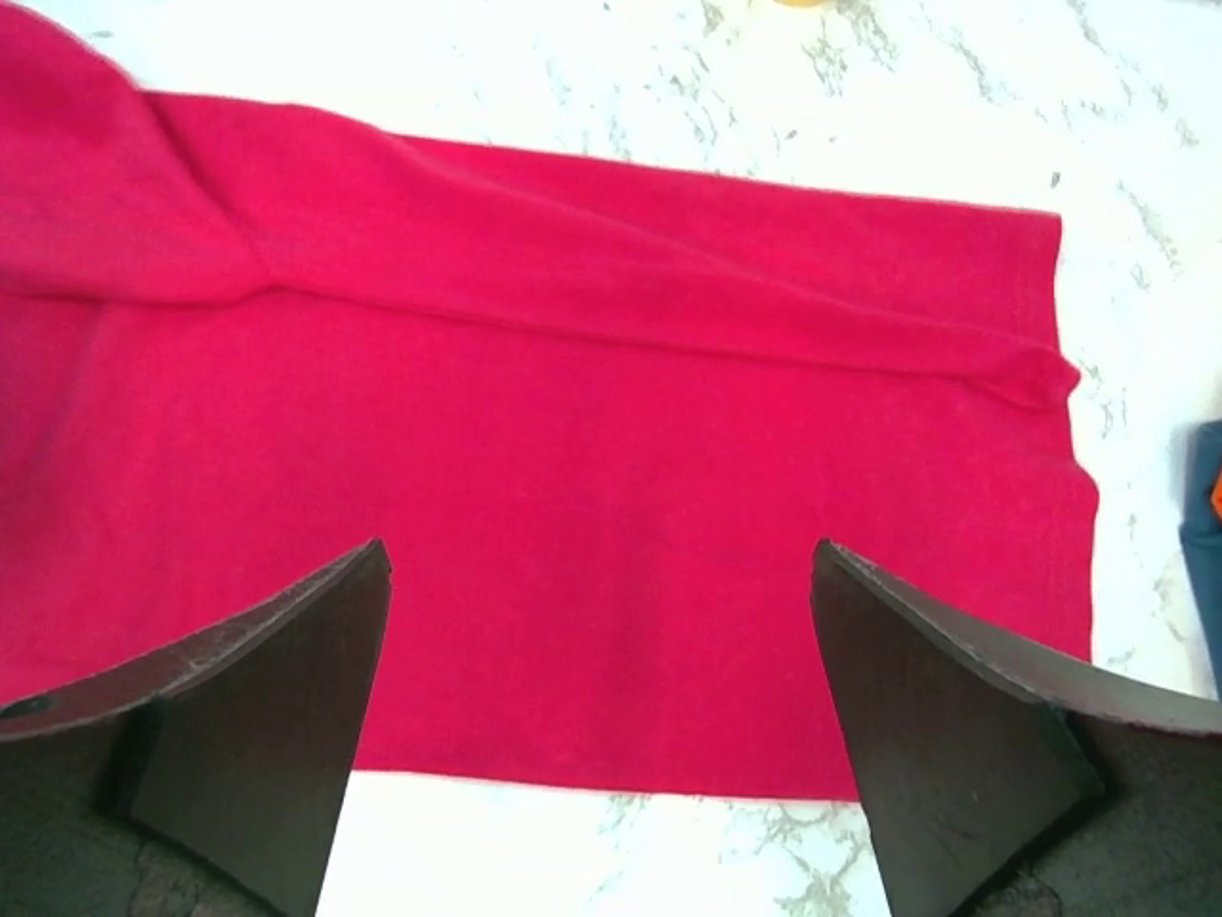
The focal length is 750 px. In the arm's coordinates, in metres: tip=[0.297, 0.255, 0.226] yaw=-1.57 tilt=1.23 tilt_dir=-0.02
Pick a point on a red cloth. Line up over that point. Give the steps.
Red cloth: pixel (600, 390)
Where the gripper would land: (579, 668)
Gap right in the image ≈ 0.010 m
Gap up in the image ≈ 0.139 m
Image right, in the arm's axes = (cos(yaw), sin(yaw)) = (cos(-1.57), sin(-1.57)) = (0.001, -1.000)
Image up, in the arm's axes = (-sin(yaw), cos(yaw)) = (1.000, 0.001)
Move = gap right × image right + gap up × image up = 0.010 × (0.001, -1.000) + 0.139 × (1.000, 0.001) = (0.139, -0.010) m
New position = tip + move = (0.297, 0.255) + (0.139, -0.010) = (0.436, 0.245) m
Distance to move = √(0.139² + (-0.010)²) = 0.139 m
Already lined up (within 0.02 m)? 0.139 ≥ 0.02, so no
